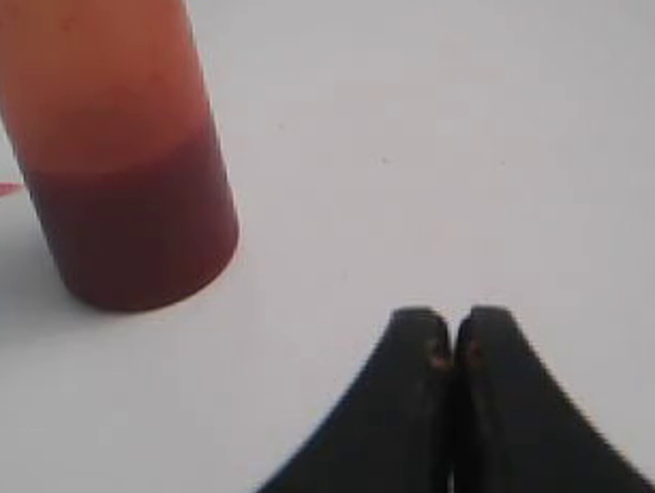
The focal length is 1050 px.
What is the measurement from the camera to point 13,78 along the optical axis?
352 mm

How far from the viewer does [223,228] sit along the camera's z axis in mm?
417

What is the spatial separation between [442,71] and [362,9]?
87 mm

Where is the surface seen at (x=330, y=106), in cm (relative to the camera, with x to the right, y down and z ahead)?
(0.1, -6.8, 50.8)

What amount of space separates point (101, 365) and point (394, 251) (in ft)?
0.378

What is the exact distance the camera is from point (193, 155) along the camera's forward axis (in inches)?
15.35

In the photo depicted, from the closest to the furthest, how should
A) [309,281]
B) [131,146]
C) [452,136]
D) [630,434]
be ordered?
[630,434] → [131,146] → [309,281] → [452,136]

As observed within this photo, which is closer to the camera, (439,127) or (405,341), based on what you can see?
(405,341)

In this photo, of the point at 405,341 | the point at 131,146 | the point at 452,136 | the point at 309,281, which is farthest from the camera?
the point at 452,136

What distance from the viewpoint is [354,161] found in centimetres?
46.8

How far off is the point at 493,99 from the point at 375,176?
0.078 metres

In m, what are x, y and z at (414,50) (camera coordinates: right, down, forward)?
(0.044, -0.101, 0.539)

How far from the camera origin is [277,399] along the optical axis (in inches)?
14.42

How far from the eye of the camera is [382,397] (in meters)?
0.096

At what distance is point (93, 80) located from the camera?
35.1cm

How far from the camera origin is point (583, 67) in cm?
50.4

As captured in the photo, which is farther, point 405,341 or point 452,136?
point 452,136

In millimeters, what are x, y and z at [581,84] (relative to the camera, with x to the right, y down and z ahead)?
(121, -77, 492)

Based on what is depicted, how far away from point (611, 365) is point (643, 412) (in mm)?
22

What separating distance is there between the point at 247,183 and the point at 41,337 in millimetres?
109

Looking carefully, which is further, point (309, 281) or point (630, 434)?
point (309, 281)

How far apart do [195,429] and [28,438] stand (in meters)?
0.056

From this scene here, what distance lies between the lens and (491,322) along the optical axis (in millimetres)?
114
